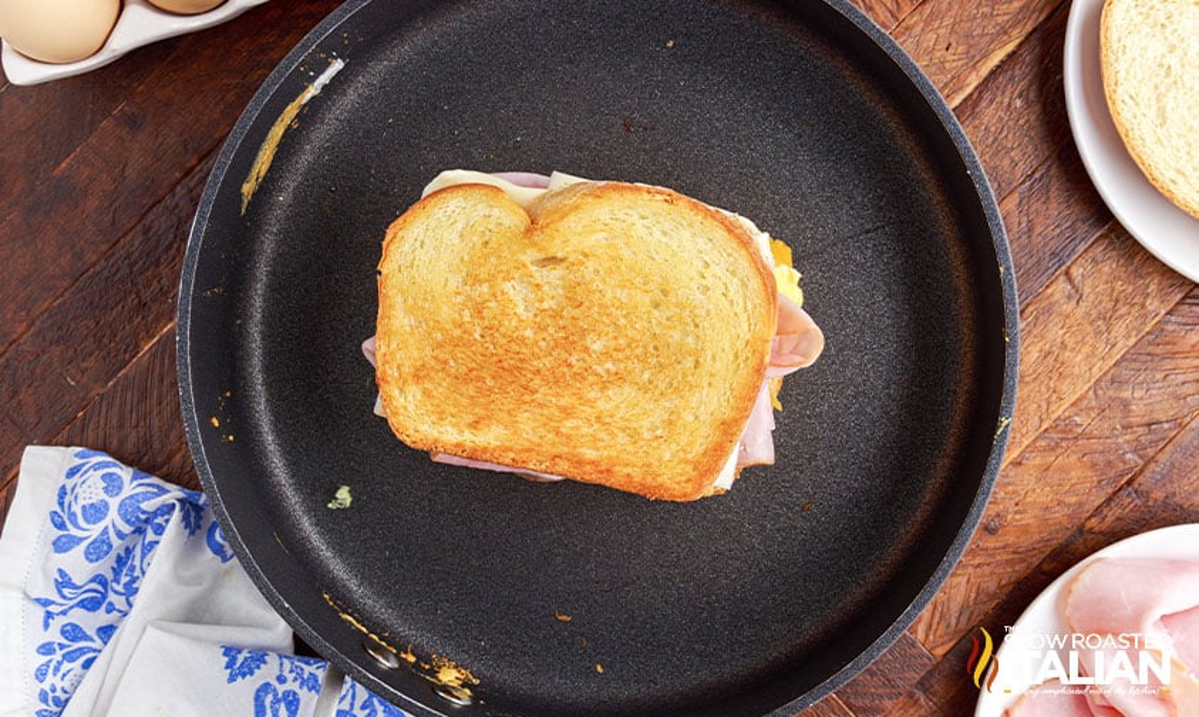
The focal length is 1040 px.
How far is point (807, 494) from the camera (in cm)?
36.7
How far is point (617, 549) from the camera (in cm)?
37.0
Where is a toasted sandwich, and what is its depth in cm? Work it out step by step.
Position in the image: (586, 333)
Edges: (381, 303), (808, 363)
Size in pixels = sqrt((808 - 381)**2 + (363 - 303)**2) = 431 px
Physical size ~ 14.0 cm
Depth = focal length * physical size / size in pixels = 1040 * 14.0 / 431 = 33.8 cm
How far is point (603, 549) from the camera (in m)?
0.37
